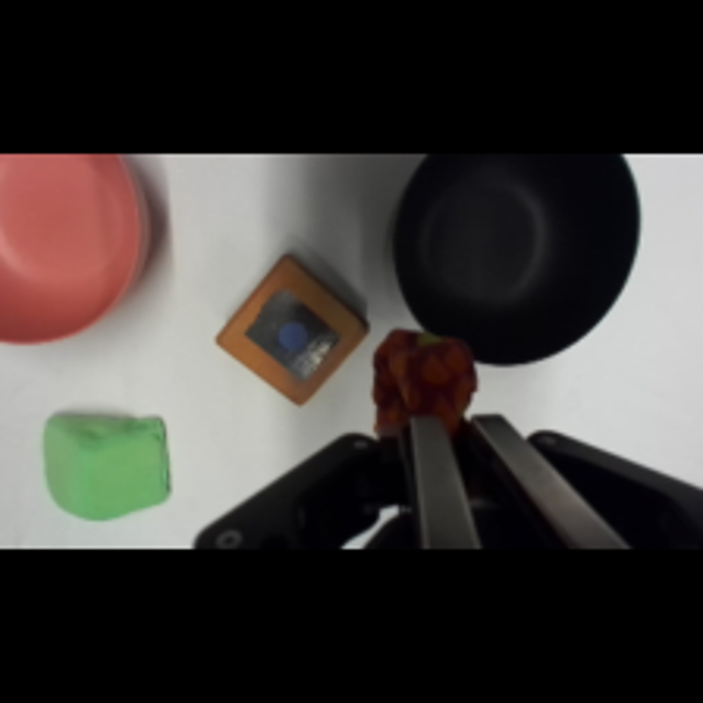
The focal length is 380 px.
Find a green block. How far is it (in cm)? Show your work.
Location: (108, 462)
Endpoints: (105, 415), (105, 519)
Apparent size = 519 - 415 = 104 px
Actual size ≈ 9.0 cm
Distance from the camera = focal length · actual size / apparent size = 380 · 9.0 / 104 = 32.9 cm
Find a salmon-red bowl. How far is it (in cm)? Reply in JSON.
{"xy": [64, 243], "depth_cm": 30.3}
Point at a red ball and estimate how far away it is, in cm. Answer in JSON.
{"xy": [422, 378], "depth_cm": 12.8}
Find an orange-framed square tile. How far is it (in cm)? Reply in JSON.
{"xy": [293, 331], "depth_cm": 29.6}
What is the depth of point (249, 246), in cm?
31.3
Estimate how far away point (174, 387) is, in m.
0.339
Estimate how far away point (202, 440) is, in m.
0.354
